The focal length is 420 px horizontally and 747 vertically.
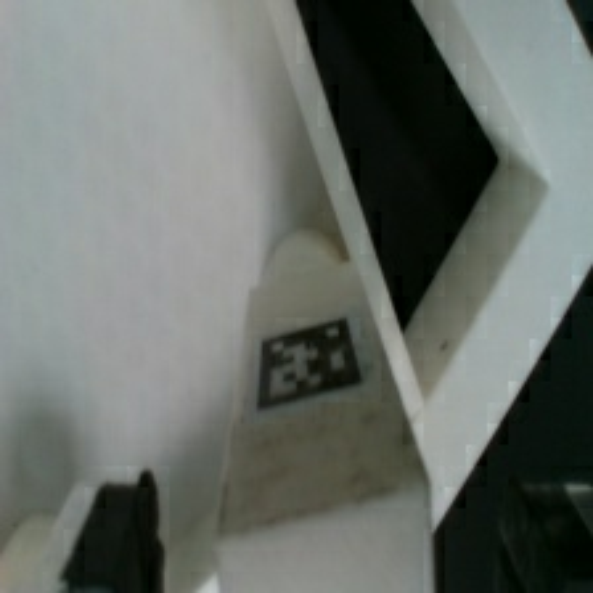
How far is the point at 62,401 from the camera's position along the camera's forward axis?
14.7 centimetres

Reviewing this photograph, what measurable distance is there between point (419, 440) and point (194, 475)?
0.082 meters

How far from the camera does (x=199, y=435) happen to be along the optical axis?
0.153 metres

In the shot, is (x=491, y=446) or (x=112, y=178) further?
(x=491, y=446)

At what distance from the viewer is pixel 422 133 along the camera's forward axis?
0.138 metres

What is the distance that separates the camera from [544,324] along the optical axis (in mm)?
122

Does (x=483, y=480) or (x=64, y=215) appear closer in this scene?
(x=64, y=215)

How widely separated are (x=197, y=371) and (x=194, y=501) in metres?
0.030

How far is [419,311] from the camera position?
147 millimetres

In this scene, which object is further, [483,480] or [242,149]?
[483,480]

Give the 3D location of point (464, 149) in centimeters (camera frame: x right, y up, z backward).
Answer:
(5.4, 2.7, -13.9)

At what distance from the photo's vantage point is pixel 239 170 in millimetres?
138

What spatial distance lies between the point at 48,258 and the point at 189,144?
52mm

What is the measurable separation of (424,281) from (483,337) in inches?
1.13

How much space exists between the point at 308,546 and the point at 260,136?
0.087m

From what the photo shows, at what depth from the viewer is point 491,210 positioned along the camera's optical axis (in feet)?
0.437

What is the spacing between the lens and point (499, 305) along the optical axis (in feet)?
0.395

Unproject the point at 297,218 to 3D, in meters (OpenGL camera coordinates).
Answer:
(-0.001, 0.014, -0.141)

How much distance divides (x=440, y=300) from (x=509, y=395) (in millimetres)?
26

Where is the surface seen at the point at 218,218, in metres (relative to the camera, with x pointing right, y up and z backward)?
(-0.028, 0.014, -0.140)

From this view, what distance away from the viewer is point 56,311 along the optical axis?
142mm
